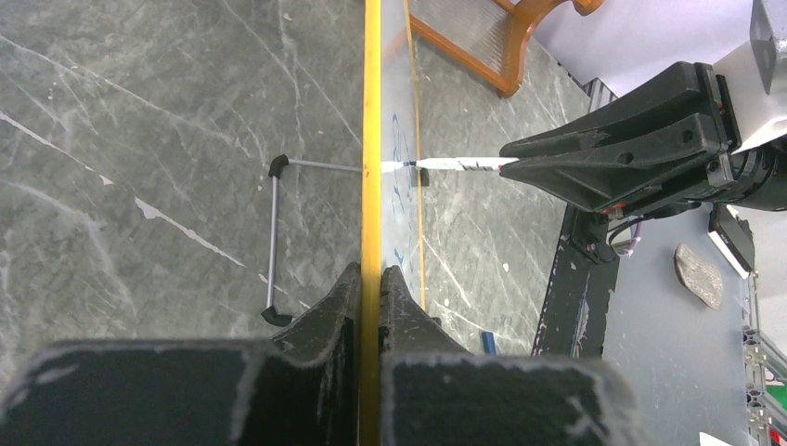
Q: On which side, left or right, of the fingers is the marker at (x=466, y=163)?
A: Right
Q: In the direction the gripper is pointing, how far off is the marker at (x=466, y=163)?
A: 14.3 cm
